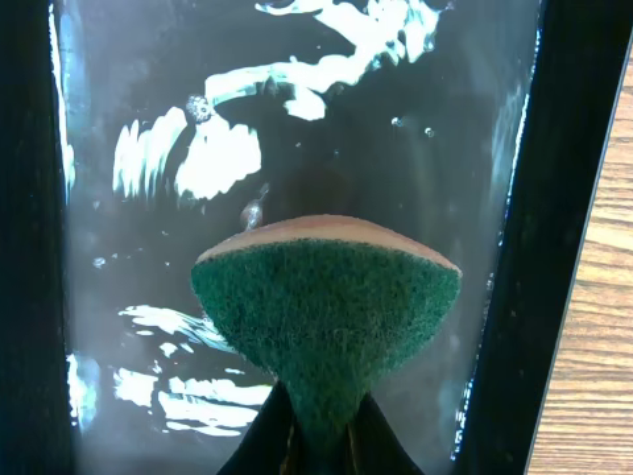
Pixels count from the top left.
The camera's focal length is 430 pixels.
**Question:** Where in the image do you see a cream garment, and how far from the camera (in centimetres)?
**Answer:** Not found

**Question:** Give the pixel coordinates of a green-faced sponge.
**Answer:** (x=323, y=317)

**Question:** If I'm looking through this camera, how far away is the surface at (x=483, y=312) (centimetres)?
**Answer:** 18.2 cm

